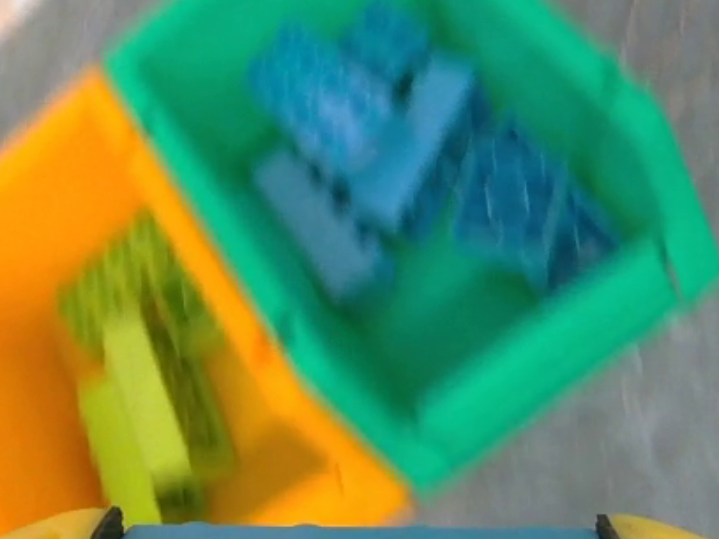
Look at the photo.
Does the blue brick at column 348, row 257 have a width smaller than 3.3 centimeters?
Yes
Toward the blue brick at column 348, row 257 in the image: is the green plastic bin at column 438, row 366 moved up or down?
up
